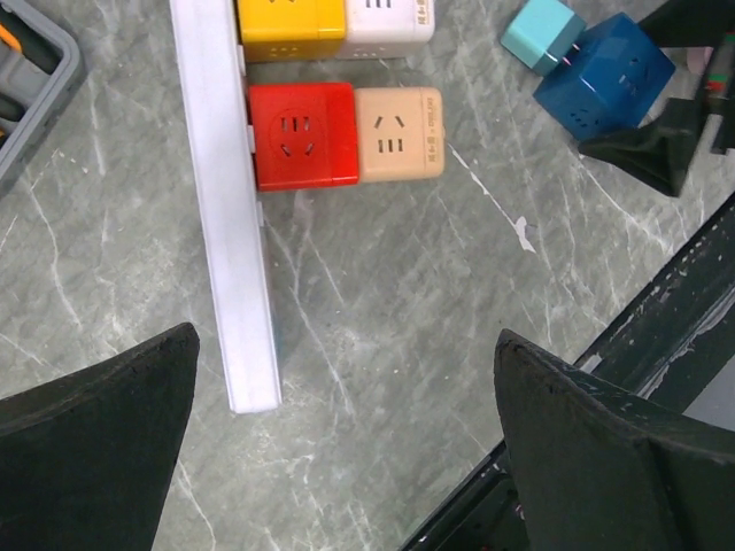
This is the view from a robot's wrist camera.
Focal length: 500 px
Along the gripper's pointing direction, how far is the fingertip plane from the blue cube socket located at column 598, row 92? 241 mm.
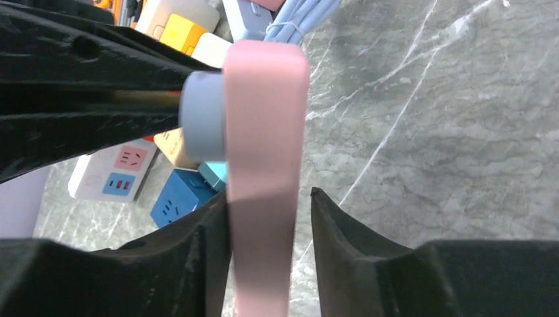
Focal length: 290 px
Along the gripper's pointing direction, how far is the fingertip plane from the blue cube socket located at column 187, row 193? 71 mm.
